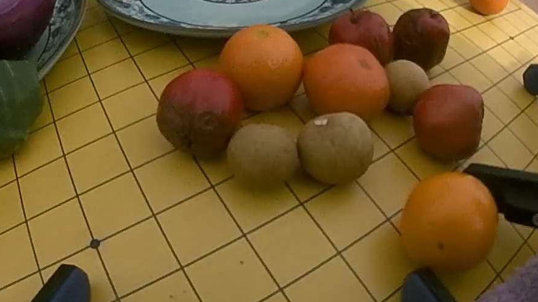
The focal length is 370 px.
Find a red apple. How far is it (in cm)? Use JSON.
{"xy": [200, 107], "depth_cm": 12.4}
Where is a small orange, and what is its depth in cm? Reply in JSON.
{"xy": [261, 57], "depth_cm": 13.7}
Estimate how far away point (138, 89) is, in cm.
16.6
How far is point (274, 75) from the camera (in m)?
0.14
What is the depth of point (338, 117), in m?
0.12
